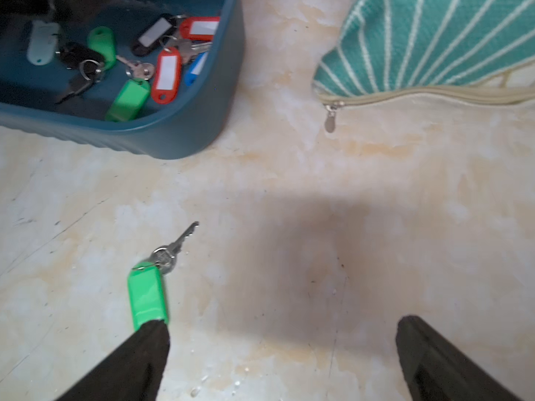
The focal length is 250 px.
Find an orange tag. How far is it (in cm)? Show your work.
Location: (165, 85)
Edges: (161, 103), (173, 47)
Size in pixels = sqrt((173 - 161)**2 + (103 - 47)**2) = 57 px
Actual size ~ 5.1 cm
Distance = focal length * actual size / size in pixels = 250 * 5.1 / 57 = 22.4 cm
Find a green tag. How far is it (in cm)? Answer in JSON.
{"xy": [131, 98], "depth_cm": 20.8}
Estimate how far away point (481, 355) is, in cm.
15.7
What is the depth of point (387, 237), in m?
0.18
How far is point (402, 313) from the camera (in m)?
0.17
